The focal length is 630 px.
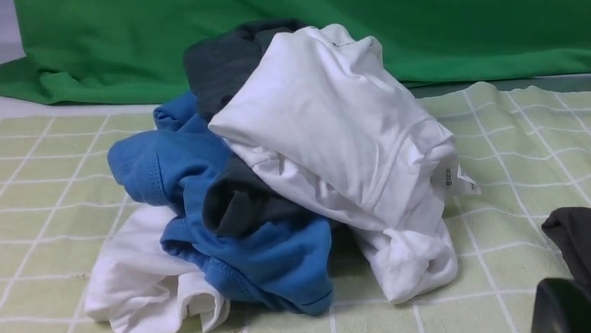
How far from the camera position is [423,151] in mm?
400

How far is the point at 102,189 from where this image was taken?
50.2cm

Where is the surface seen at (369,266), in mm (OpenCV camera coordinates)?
(46, 62, 390)

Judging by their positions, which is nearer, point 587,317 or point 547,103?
point 587,317

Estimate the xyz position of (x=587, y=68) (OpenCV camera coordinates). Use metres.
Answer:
(0.305, -0.102, 0.642)

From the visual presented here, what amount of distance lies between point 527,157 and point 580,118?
9.7 centimetres

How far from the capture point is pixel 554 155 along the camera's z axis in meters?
0.496

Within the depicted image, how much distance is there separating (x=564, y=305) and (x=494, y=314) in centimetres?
26.1

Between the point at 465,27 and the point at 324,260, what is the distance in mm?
400

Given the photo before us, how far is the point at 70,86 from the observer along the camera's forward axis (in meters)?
0.680

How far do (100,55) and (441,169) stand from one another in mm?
432

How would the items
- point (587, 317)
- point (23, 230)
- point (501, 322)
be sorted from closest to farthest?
point (587, 317)
point (501, 322)
point (23, 230)

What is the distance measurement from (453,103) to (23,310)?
400mm

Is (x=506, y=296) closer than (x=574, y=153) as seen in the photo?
Yes

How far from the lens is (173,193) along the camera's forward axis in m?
0.373

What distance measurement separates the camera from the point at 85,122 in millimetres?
611

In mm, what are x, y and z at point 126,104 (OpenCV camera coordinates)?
(-171, -63, 656)

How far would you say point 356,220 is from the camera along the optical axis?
0.370m

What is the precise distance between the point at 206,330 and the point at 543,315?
27.1cm

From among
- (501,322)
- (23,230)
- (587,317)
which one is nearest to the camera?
(587,317)

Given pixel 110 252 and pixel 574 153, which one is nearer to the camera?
pixel 110 252

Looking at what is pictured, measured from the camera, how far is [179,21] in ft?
2.216

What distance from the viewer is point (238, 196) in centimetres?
34.0
